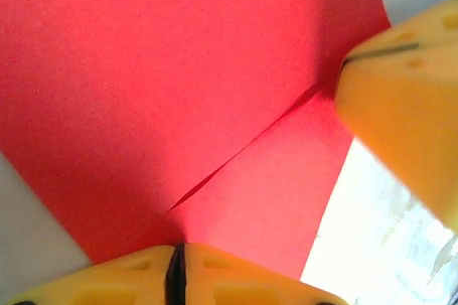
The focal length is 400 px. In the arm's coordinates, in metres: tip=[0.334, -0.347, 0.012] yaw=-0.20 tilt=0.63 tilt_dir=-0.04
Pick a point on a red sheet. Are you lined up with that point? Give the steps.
Red sheet: pixel (124, 23)
Spot straight below the gripper: (173, 261)
Gap right in the picture ≈ -0.011 m
Gap up in the picture ≈ 0.056 m
Picture right, in the arm's axes = (cos(yaw), sin(yaw)) = (cos(-0.20), sin(-0.20)) = (0.980, -0.199)
Picture up, in the arm's axes = (-sin(yaw), cos(yaw)) = (0.199, 0.980)
Move = gap right * picture right + gap up * picture up = -0.011 * (0.980, -0.199) + 0.056 * (0.199, 0.980) = (0.000, 0.057) m
New position = tip + move = (0.334, -0.347) + (0.000, 0.057) = (0.334, -0.290) m
Distance to move = sqrt(0.000^2 + 0.057^2) = 0.057 m
Lined up (within 0.02 m)? 0.057 >= 0.02, so no
